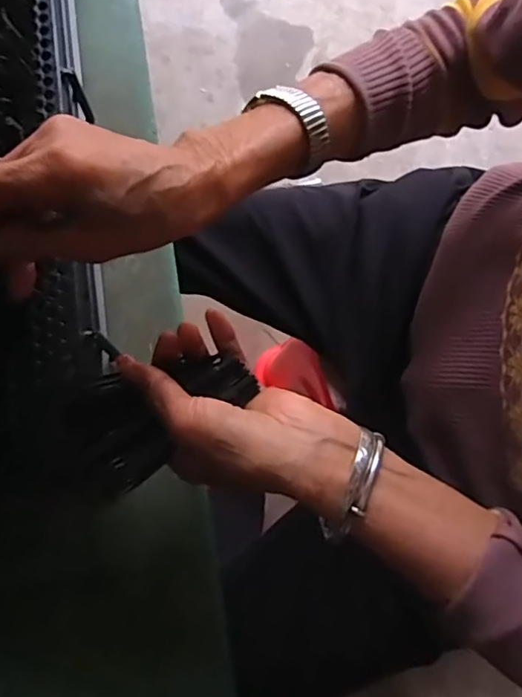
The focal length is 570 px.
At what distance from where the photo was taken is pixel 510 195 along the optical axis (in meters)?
0.44

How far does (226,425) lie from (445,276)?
0.786 ft

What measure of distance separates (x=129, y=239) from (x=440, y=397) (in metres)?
0.25

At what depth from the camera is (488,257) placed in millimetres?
423

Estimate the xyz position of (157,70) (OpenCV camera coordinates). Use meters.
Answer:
(-0.226, -0.605, 1.162)

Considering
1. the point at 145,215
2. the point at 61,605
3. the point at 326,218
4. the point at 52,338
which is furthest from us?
the point at 326,218

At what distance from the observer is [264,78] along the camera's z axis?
1.21 metres

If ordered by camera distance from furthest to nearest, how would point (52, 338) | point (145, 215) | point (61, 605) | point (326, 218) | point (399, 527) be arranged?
point (326, 218), point (61, 605), point (52, 338), point (399, 527), point (145, 215)

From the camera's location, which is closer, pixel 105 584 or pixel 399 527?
pixel 399 527

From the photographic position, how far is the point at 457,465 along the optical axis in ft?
1.40

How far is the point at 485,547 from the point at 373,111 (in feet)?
0.82

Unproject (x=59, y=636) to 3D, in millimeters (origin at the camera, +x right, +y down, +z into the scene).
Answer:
(-154, 212, 439)

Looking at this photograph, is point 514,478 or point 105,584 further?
point 105,584

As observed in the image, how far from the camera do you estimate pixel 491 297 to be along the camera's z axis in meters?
0.40

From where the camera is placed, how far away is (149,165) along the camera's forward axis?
0.27 m

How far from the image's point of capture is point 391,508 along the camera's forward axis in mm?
306

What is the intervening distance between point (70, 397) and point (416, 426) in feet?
0.83

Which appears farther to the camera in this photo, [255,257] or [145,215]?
[255,257]

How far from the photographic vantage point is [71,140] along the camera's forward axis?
0.826 ft

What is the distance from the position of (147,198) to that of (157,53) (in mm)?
1081

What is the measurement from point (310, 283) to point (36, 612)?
357mm

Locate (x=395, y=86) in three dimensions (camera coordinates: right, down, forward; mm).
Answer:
(80, -161, 339)

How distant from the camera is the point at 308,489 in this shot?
299 millimetres
